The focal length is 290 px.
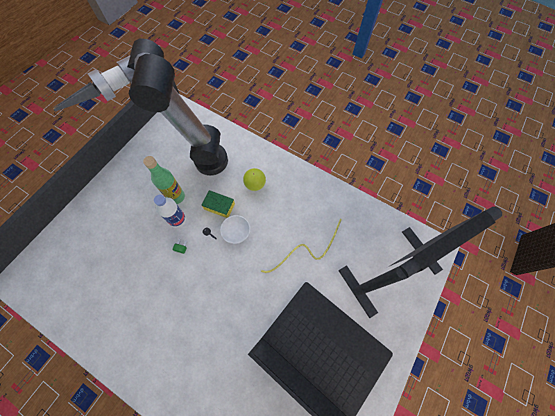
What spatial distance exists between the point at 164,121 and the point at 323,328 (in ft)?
3.023

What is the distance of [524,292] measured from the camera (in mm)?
1647

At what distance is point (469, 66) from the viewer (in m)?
2.293

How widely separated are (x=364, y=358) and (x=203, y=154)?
757 millimetres

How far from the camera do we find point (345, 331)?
0.826 metres

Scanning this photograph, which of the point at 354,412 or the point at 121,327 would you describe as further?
the point at 121,327

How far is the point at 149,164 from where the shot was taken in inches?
30.46

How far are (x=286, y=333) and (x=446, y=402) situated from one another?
119.0 cm

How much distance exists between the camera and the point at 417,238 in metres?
0.931

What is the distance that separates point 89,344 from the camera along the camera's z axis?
819 mm

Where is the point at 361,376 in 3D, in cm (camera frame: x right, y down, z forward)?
(22.6, 45.4, 78.5)

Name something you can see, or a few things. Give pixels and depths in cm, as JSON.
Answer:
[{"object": "bottle", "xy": [170, 211], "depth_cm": 84.2}, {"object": "bowl", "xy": [235, 229], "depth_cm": 94.6}]

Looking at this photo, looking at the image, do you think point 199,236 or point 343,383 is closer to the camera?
point 343,383

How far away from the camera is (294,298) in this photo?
2.819ft

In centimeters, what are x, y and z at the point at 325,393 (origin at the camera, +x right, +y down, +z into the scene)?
(12.7, 49.1, 77.0)

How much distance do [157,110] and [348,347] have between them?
31.90 inches

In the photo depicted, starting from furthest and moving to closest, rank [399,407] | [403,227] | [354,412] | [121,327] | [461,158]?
[461,158] > [399,407] > [403,227] > [121,327] > [354,412]

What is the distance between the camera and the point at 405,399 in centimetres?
144.7
